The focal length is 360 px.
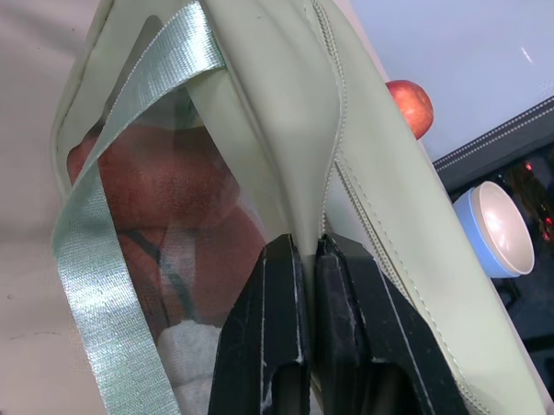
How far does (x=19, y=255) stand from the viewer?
166 mm

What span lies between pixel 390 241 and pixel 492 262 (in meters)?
0.435

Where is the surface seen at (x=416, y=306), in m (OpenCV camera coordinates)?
(0.042, 0.030, 0.109)

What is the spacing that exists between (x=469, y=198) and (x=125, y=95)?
19.74 inches

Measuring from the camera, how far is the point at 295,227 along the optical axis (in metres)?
0.088

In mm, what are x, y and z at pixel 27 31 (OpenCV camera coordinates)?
(-158, -111, 225)

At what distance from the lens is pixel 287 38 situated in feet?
0.337

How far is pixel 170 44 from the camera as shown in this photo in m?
0.100

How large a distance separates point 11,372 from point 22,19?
0.211 meters

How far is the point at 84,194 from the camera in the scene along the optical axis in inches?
5.99

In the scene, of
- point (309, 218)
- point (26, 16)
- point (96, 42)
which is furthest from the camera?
point (26, 16)

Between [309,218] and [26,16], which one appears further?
[26,16]

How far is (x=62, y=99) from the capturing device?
15.9 centimetres

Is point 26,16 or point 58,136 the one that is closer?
point 58,136

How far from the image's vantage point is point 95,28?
14.0cm

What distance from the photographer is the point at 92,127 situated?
0.154m

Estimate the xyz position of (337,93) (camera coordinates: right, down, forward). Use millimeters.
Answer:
(17, -33, 105)

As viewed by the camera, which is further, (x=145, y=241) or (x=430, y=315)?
(x=145, y=241)

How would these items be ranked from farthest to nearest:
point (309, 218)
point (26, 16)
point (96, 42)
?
point (26, 16) → point (96, 42) → point (309, 218)

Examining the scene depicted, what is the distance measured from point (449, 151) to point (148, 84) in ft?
2.668

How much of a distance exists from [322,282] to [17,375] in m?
0.150

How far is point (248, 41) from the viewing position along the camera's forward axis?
96 mm

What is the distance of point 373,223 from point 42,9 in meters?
0.264
